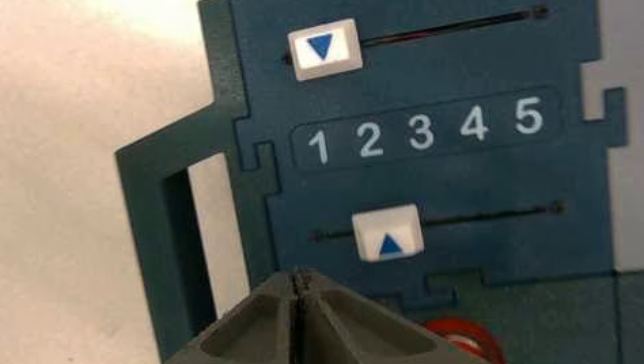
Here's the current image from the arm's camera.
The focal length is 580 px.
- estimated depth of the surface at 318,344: 11 centimeters
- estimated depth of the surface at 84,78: 27 centimeters
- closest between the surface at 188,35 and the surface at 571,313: The surface at 571,313
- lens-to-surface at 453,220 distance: 18 centimeters
